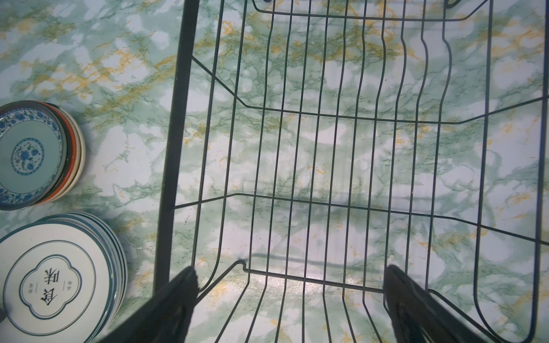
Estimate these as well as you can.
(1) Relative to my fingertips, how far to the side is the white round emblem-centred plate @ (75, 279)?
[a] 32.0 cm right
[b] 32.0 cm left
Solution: [b]
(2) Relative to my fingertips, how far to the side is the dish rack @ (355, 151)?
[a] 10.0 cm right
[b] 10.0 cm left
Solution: [a]
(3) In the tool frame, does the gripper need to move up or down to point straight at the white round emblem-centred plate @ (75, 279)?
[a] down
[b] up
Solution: [a]
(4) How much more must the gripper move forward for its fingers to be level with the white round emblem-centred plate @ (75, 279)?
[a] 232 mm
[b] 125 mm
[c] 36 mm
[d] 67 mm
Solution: [b]
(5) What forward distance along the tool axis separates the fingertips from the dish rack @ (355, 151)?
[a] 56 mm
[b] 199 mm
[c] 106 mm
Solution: [b]
